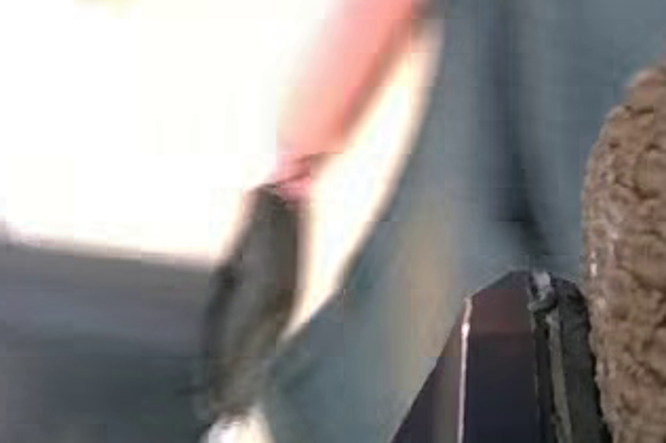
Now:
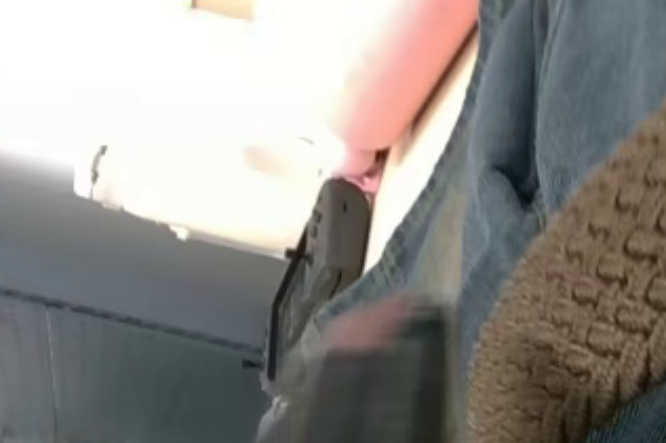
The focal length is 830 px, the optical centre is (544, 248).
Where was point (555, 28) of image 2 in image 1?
[544, 74]
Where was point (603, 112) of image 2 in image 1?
hidden
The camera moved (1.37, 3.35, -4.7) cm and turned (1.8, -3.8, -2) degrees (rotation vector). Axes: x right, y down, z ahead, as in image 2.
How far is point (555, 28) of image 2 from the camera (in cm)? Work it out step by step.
Same point in image 1: (544, 74)
Lens distortion: small
Corrected for the turn = (544, 74) rotated by (-1.8, 3.8, 2) degrees = (605, 102)
Shift in y = 102 - 28 = 74 px
Pixels from centre = 102 - 248 = -146 px
Depth = (focal length · move down - pixels from centre · move ahead) / shift = (830 · 3.35 - (-146) · (-4.7)) / 74 = (2780.5 - 686.2) / 74 = 2094.3 / 74 = 28.3 cm
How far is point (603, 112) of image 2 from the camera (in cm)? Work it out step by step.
Same point in image 1: hidden, so can't triangulate
Depth by eye ≈ 22.9 cm
